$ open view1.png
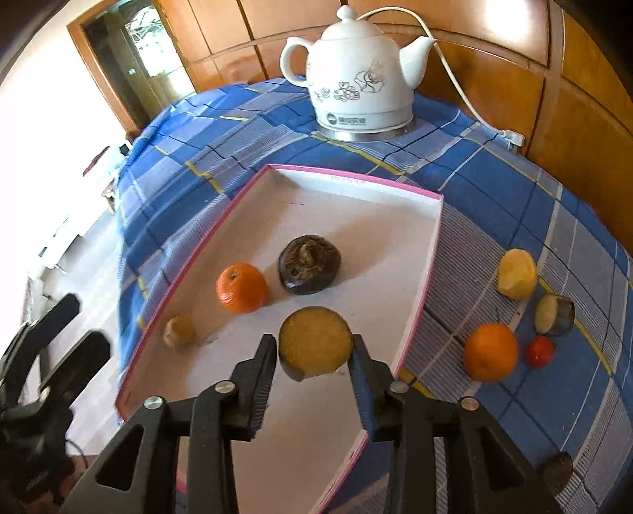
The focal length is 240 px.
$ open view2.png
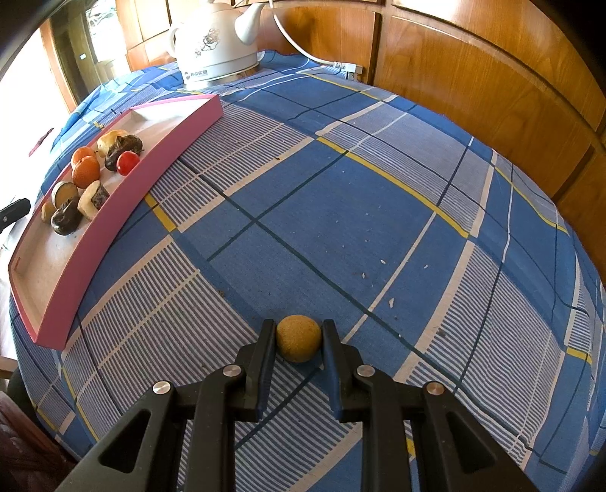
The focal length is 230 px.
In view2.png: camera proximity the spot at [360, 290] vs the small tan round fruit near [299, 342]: the small tan round fruit near [299, 342]
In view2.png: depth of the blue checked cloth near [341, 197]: 6.7 inches
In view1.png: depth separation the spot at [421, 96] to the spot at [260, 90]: 8.0 inches
